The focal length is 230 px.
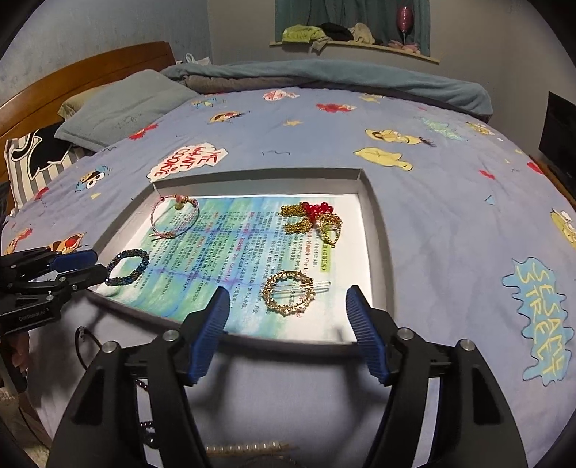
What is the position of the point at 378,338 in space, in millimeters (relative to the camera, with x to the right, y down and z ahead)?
(33, 38, 71)

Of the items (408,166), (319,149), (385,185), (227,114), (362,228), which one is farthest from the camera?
(227,114)

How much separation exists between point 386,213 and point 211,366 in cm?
22.3

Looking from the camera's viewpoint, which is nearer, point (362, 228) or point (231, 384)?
point (231, 384)

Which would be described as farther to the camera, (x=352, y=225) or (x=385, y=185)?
(x=385, y=185)

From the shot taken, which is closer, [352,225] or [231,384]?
[231,384]

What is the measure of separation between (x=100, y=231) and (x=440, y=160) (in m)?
0.59

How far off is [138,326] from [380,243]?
0.703 feet

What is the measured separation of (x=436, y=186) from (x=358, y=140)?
0.616 feet

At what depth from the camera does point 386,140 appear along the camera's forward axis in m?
0.40

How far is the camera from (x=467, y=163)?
32.5 centimetres

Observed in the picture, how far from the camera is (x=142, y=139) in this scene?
541mm

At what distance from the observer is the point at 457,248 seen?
183 millimetres

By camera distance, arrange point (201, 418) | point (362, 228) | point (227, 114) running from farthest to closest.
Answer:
point (227, 114) > point (362, 228) > point (201, 418)

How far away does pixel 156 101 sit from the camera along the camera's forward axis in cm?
77.6

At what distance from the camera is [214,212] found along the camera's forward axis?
0.860ft

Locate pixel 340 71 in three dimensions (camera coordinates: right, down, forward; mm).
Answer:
(249, -767, 842)

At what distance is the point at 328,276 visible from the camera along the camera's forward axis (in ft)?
0.59

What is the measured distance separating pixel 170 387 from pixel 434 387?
0.499 feet

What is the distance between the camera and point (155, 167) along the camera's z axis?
1.266ft

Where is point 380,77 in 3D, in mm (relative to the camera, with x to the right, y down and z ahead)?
(430, -728, 796)

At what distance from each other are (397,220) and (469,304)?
0.12 metres

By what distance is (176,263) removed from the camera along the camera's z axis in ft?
0.68
